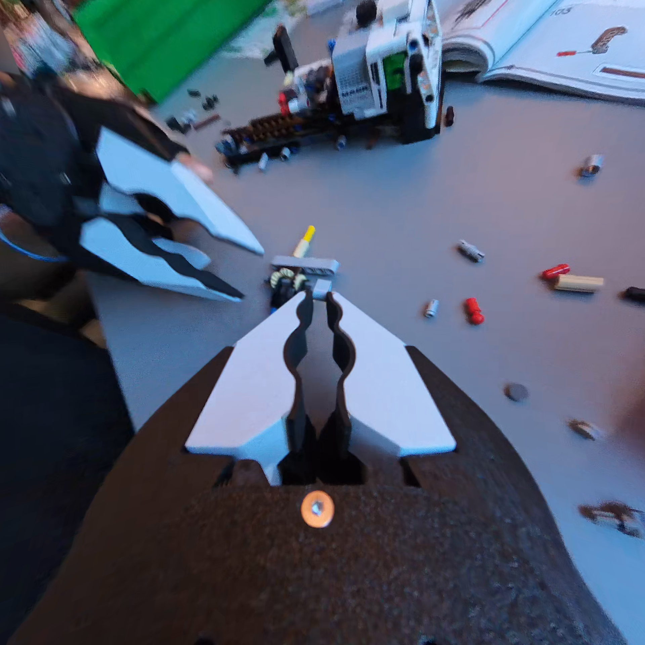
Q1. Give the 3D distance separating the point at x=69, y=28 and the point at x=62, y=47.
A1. ~6.2 inches.

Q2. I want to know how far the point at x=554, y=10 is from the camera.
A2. ~7.9 inches.

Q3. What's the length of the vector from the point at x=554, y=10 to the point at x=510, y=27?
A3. ~1.7 inches.

